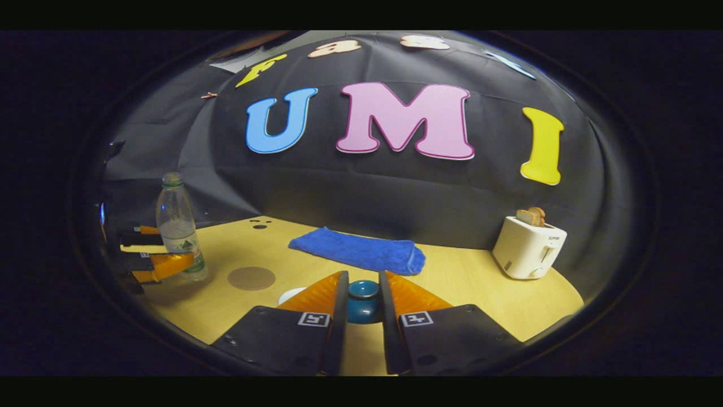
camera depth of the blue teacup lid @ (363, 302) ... 11.0 cm
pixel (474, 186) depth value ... 44.3 cm
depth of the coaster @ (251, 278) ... 29.3 cm
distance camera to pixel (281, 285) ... 29.5 cm
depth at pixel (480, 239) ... 48.6 cm
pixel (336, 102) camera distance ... 49.4 cm
